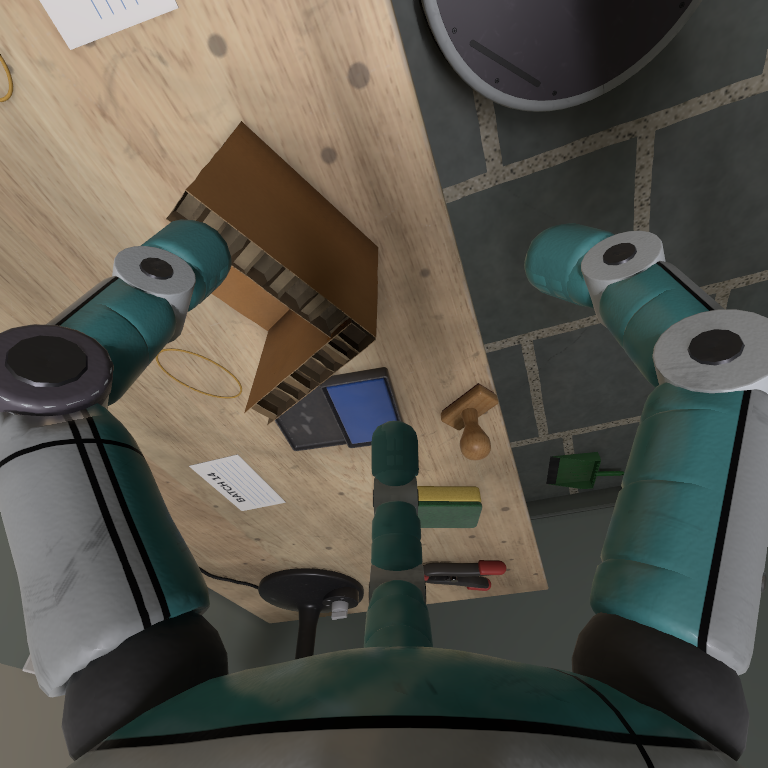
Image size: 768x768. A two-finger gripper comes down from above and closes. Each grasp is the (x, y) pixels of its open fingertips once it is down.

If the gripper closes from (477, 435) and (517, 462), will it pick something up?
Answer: No

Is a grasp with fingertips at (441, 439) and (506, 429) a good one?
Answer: Yes

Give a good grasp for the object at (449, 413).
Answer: [[454, 449], [496, 413]]

